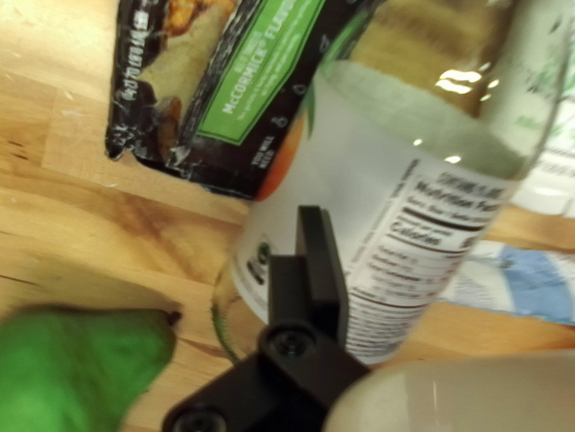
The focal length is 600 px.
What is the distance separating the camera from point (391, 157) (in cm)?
16.4

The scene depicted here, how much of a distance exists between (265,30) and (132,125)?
0.056 meters

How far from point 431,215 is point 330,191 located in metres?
0.029

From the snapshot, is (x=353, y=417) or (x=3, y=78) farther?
(x=3, y=78)

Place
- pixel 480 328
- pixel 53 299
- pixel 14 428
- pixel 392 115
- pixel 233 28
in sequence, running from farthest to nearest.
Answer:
1. pixel 480 328
2. pixel 53 299
3. pixel 14 428
4. pixel 233 28
5. pixel 392 115

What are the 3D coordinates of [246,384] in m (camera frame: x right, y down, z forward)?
(-0.007, 0.029, 0.101)

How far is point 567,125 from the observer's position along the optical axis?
20.6 centimetres

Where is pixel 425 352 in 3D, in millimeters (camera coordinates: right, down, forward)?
(69, 68, 300)

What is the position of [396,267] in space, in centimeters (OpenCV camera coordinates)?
(3.2, 1.5, 17.7)

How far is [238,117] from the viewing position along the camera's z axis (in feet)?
0.706

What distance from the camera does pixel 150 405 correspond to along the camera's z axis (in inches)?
12.16

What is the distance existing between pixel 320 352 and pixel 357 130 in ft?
0.270

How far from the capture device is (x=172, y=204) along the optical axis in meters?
0.246

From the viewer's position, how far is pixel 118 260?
259 millimetres

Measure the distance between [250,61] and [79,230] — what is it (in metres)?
0.106

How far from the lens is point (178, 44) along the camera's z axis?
0.200 metres

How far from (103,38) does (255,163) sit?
71 mm

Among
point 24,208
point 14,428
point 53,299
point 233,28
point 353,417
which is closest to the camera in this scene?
point 353,417

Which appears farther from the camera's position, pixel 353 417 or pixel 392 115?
pixel 392 115

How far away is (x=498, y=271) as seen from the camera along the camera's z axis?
0.264 metres

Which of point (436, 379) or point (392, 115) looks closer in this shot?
point (436, 379)

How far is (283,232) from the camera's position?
0.187 meters

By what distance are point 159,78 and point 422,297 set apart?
0.369ft
